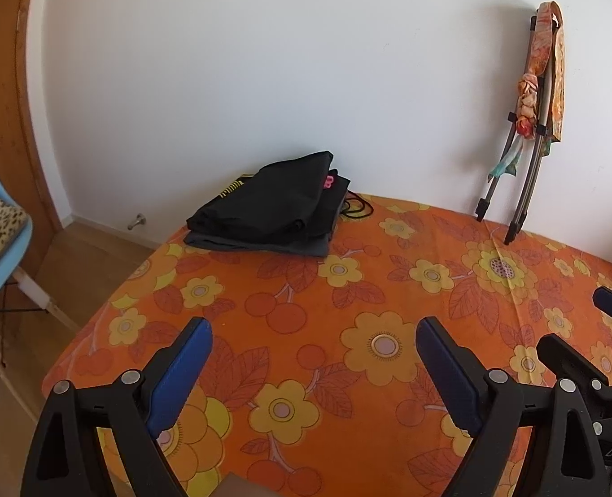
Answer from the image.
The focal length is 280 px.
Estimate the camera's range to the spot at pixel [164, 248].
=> 16.5 inches.
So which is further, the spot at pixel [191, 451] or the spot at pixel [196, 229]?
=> The spot at pixel [196, 229].
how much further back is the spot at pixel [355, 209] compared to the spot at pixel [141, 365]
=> 10.6 inches.
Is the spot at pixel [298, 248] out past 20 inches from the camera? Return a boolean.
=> False
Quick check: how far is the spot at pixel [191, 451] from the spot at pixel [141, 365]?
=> 4.6 inches.
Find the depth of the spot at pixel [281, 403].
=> 9.0 inches.
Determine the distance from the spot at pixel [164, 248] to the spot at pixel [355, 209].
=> 14.0 inches.
